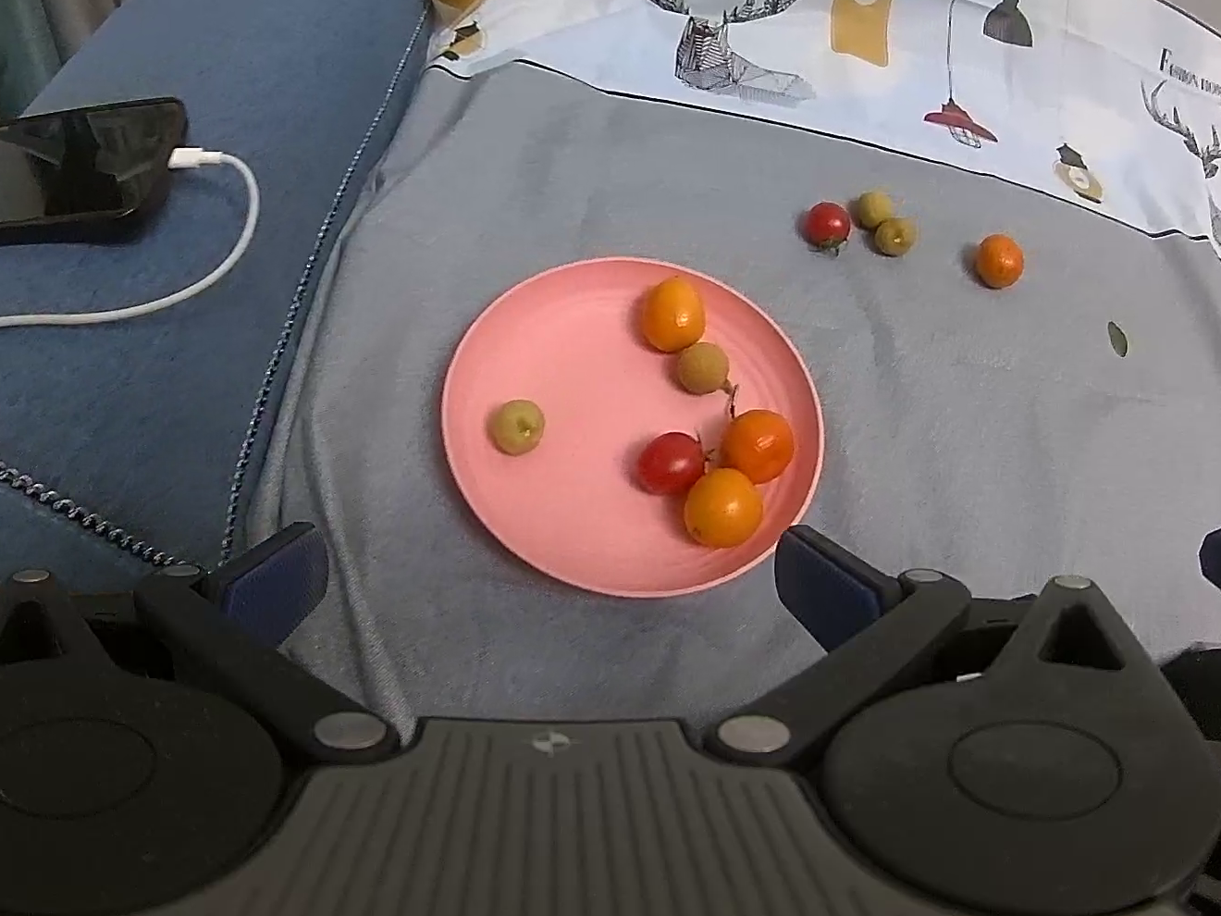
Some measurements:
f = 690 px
Question: Checking: how far is the small green leaf from my camera right now? Roughly is fine.
Answer: 40 centimetres.

Question: Could you estimate how far the brown longan is from the camera? Roughly is fine.
Answer: 36 centimetres.

Question: distance from camera to the green fruit? Roughly is fine.
Answer: 34 centimetres.

Question: Give me the width of the pink plate, please. Roughly is fine.
Answer: 20 centimetres.

Question: Is the orange or is the red tomato the farther one from the camera?
Answer: The orange.

Question: How wide do my fingers need to spread to hold the red tomato? Roughly is fine.
Answer: 4 centimetres.

Question: Which one is more distant from the lens: the pink plate or the black phone?
Answer: The pink plate.

